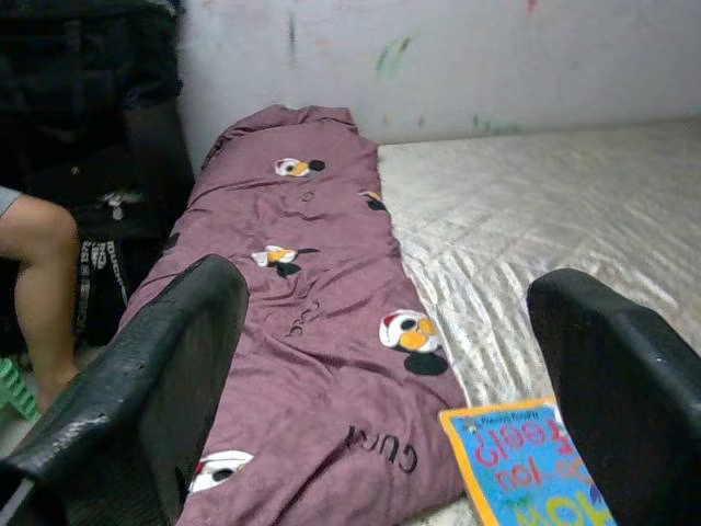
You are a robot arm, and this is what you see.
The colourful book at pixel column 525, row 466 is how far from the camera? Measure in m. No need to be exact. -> 0.44 m
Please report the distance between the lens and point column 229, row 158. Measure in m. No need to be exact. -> 1.25 m
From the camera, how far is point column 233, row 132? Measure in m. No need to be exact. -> 1.37 m
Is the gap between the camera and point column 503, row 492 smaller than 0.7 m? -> Yes
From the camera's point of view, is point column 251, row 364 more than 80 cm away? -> No
